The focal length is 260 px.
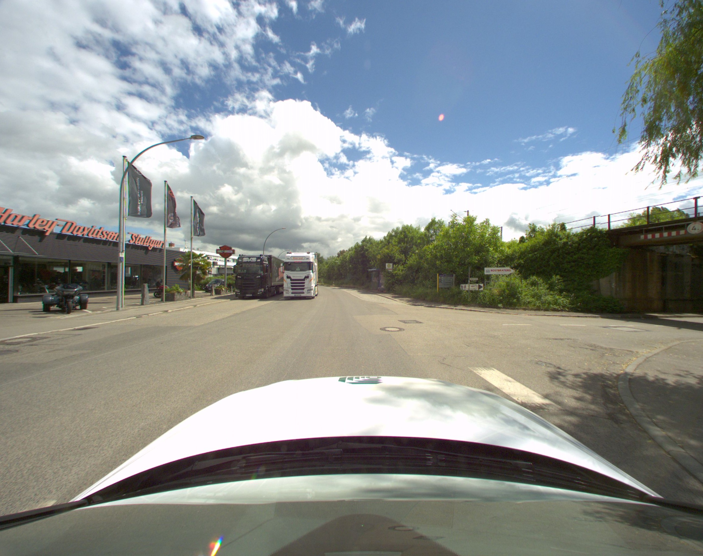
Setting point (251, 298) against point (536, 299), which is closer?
point (536, 299)

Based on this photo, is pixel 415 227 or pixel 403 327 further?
pixel 415 227

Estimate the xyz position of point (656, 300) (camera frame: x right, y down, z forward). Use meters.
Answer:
(21.00, 1.66, 18.39)

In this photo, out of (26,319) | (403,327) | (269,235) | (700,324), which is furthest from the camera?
(269,235)

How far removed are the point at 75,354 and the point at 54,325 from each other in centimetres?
519

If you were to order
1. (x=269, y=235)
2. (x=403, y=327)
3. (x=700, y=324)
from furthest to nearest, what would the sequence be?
(x=269, y=235)
(x=700, y=324)
(x=403, y=327)

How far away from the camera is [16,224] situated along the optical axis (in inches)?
586

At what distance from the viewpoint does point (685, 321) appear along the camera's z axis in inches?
596

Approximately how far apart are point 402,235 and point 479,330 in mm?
25404

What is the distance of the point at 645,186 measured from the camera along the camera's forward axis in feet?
20.4

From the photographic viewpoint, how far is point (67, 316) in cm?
1080

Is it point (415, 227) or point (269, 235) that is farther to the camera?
point (269, 235)

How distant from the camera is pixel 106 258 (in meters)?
20.4

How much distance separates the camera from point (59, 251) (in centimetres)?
1715

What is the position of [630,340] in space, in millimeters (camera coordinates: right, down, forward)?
(8713, 1994, 8361)

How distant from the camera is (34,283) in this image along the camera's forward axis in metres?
20.6

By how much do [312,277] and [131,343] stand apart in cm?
1537

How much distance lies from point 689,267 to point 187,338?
104 feet

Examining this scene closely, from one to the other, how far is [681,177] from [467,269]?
14556 millimetres

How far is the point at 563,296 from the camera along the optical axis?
57.2 feet

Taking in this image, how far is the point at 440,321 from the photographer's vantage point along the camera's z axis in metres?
10.5

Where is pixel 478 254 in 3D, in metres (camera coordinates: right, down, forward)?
(9.77, -1.75, 21.11)

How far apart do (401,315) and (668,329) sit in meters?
11.6
